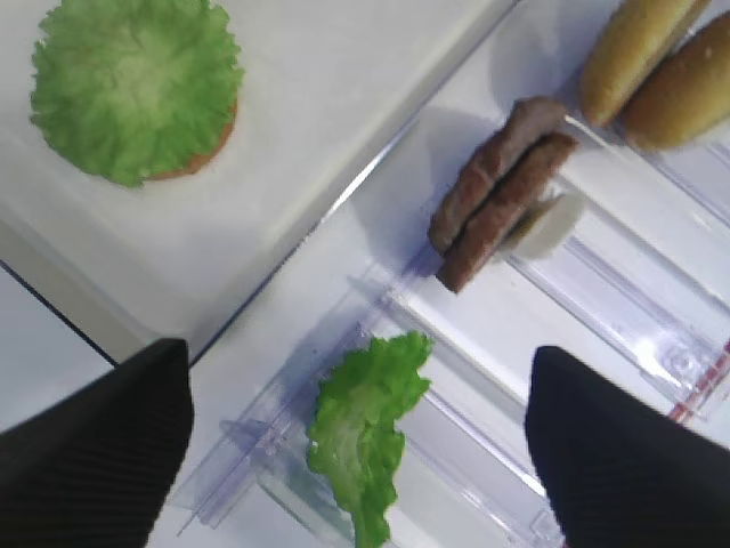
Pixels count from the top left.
How far should the end effector advance along its axis to be level with the meat patties at (500, 192)?
approx. 4.6 in
How big is the sideways gap from the hand to the meat patties at (500, 192), and which way?
2.2 in right
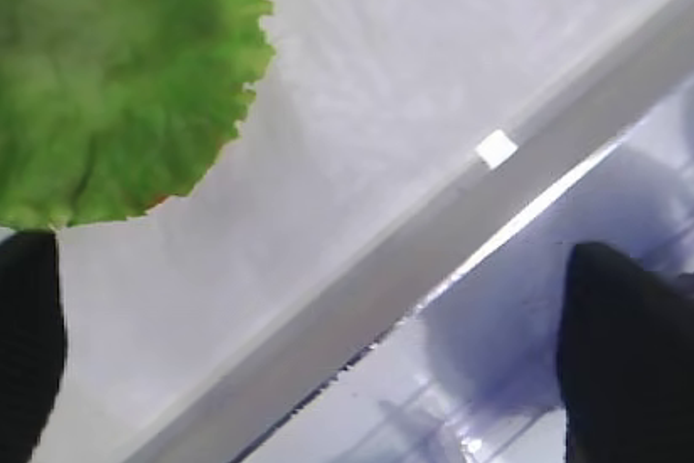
How far should the end effector advance along its axis to be level with the tray at (573, 111)?
approx. 5.7 in
How big is the sideways gap from the hand to the tray at (573, 111), and which way?
3.2 in right
